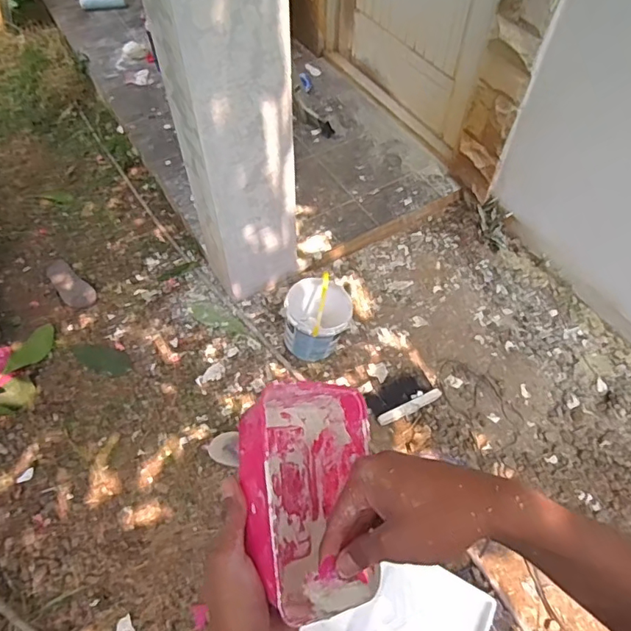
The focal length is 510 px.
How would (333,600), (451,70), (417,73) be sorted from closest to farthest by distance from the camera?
(333,600) < (451,70) < (417,73)

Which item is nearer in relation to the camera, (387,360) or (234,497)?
(234,497)

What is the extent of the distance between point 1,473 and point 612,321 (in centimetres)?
188.9

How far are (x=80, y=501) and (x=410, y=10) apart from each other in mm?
1977

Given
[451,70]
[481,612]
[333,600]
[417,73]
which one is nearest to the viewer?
[333,600]

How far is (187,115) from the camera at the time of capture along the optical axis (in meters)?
1.176

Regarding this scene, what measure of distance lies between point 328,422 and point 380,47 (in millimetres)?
2076

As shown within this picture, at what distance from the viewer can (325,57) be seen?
237.1 centimetres

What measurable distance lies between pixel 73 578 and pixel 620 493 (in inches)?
57.06

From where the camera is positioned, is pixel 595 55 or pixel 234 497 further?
pixel 595 55

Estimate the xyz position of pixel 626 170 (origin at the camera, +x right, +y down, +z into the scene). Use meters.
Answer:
(0.885, -0.413, 1.452)

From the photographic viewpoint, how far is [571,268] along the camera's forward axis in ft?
5.681

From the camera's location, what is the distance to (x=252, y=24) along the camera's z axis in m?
1.044

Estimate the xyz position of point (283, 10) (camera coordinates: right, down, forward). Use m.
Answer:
(-0.066, -0.632, 1.058)

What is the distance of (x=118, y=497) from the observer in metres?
1.364

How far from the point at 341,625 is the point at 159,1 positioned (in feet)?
4.507

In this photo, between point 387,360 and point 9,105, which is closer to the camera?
point 387,360

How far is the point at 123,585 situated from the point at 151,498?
21.2cm

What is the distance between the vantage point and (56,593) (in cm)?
123.9

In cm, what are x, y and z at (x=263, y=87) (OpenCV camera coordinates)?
(-11.8, -51.9, 116.2)

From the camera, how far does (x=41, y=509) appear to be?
133.5 centimetres

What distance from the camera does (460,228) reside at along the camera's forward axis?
1.914 meters

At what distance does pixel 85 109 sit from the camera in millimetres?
2227
